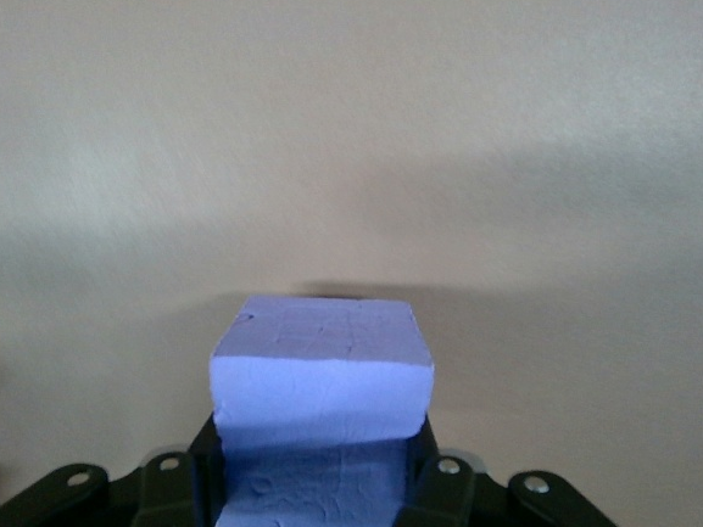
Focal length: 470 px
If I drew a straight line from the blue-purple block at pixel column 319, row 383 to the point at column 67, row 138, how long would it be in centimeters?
Just about 16.4 centimetres.
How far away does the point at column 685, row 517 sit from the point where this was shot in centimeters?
Around 22.8 centimetres.
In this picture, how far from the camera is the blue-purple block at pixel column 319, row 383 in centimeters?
It's about 12.4 centimetres away.
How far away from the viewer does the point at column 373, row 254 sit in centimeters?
Around 21.0 centimetres.
